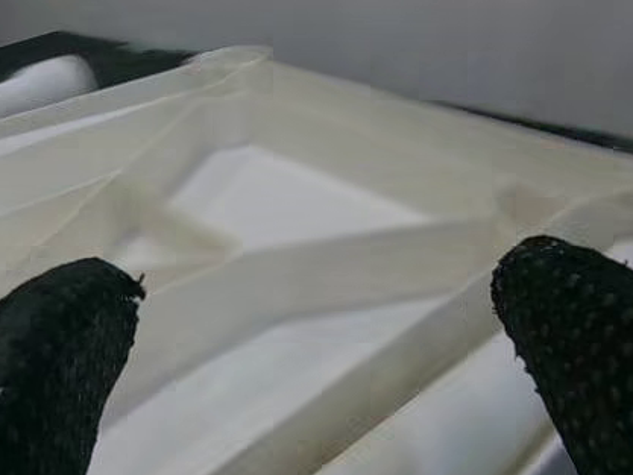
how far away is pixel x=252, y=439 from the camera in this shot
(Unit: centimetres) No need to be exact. Around 17 cm
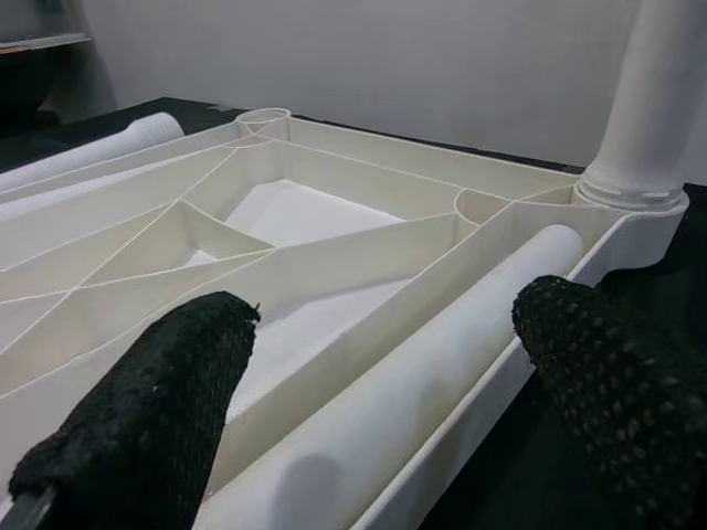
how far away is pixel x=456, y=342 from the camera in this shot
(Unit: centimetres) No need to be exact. Around 16 cm
